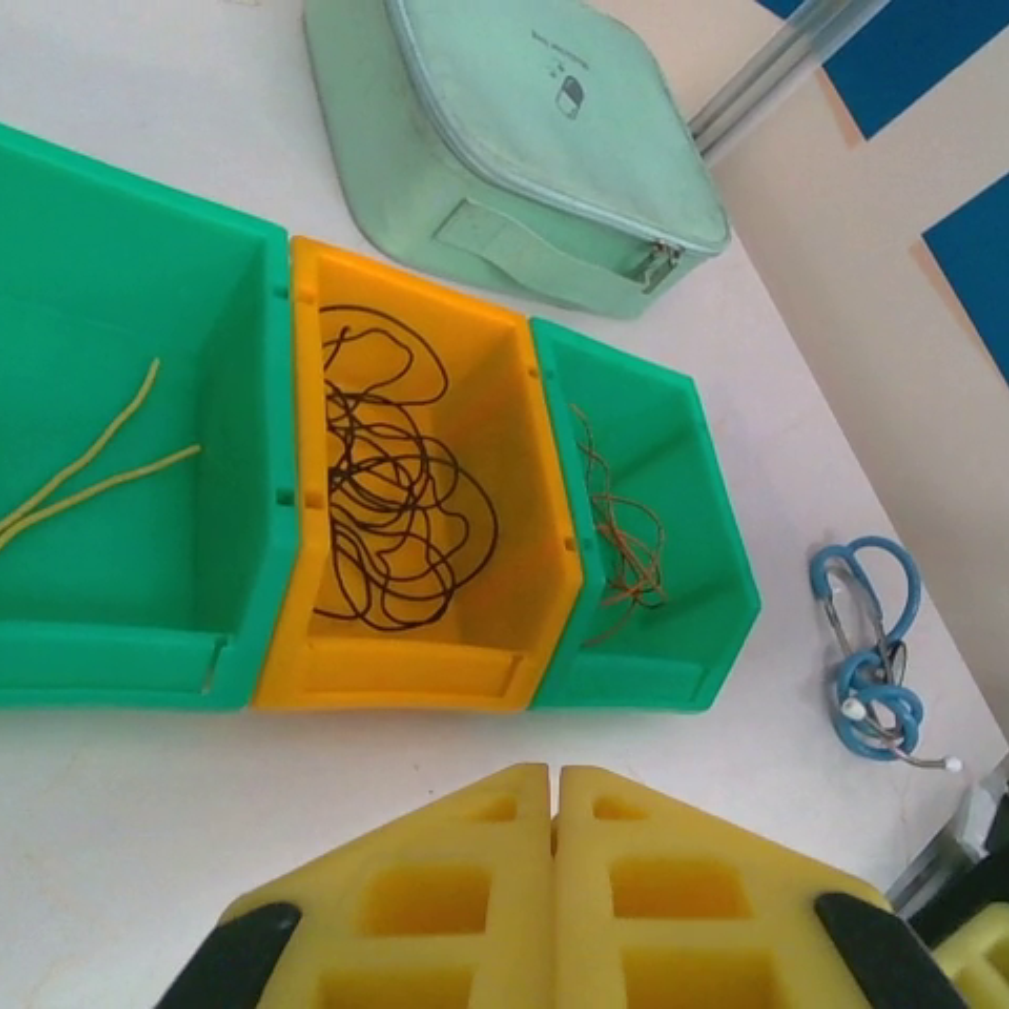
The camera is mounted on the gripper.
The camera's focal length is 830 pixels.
From this vantage point, how far off is the yellow plastic bin located at (480, 656)? -> Approx. 0.332 meters
Compute the real length of the yellow plastic bin located at (480, 656). -> Approx. 0.182 meters
